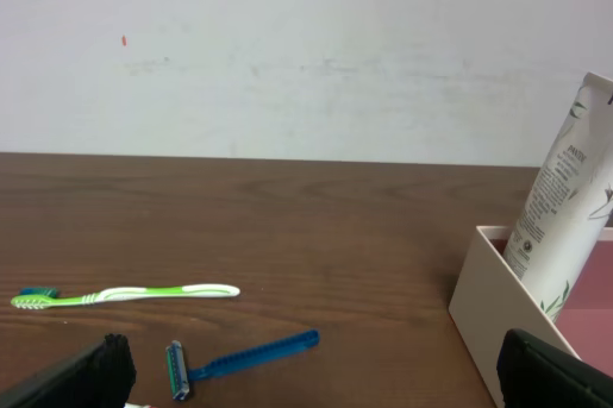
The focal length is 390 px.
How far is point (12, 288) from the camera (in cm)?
34.3
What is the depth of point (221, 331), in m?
0.32
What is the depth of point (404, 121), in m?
0.60
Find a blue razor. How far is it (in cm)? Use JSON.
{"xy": [281, 349], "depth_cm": 30.2}
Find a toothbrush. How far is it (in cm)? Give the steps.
Location: (39, 297)
Opposite edges: (12, 299), (238, 294)
Apparent span = √((238 - 12)² + (299 - 294)²) = 226 px
Actual span ≈ 19.3 cm
Depth = focal length · actual span / apparent span = 390 · 19.3 / 226 = 33.3 cm
